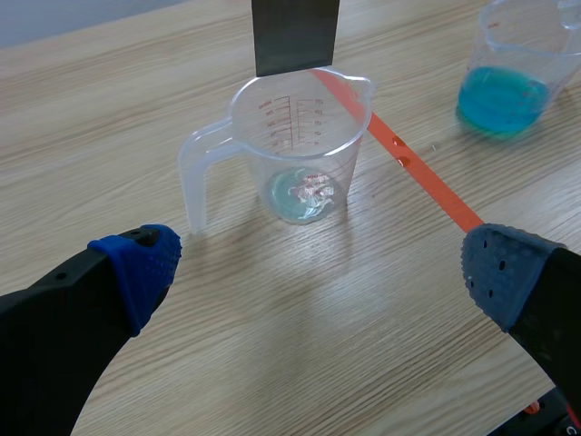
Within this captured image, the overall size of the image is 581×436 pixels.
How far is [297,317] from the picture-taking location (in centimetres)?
24.5

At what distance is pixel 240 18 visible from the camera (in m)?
0.475

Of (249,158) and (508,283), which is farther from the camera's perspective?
(249,158)

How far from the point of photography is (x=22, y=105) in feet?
1.265

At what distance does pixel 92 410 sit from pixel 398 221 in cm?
24.8

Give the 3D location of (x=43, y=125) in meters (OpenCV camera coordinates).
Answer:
(-0.260, -0.103, 0.366)

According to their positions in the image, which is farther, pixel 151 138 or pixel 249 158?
pixel 151 138

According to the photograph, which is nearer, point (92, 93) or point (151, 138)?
point (151, 138)

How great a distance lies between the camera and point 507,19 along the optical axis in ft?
1.046

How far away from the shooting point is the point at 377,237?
27.8 cm

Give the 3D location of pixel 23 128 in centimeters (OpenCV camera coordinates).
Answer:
(-27.9, -10.0, 36.4)

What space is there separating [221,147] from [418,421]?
0.208m

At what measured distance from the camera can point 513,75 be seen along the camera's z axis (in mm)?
285

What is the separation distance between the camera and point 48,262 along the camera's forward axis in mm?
275

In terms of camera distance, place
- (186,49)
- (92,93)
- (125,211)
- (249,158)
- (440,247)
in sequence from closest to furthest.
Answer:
(249,158) → (440,247) → (125,211) → (92,93) → (186,49)

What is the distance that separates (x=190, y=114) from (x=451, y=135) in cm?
26.0

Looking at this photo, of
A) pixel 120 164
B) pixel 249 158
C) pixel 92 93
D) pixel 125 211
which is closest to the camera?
pixel 249 158

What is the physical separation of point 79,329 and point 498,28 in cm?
39.6

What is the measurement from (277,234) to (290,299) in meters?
0.055

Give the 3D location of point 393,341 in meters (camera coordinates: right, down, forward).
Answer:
(0.066, 0.076, 0.233)

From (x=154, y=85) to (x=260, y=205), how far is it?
21.4cm

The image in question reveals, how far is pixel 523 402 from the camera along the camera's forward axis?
0.210 metres

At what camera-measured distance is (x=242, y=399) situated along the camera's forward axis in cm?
21.7
